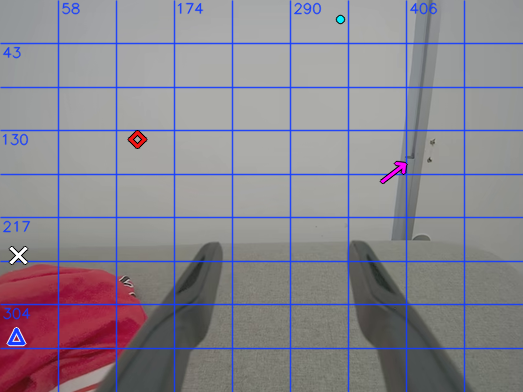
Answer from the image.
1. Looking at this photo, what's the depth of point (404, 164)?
0.665 m from the camera.
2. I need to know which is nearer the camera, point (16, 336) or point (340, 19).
point (16, 336)
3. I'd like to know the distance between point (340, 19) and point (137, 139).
I get 0.440 m.
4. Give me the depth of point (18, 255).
Roughly 0.538 m from the viewpoint.
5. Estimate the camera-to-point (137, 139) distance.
Its depth is about 0.625 m.
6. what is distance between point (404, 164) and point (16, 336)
It's about 0.681 m.
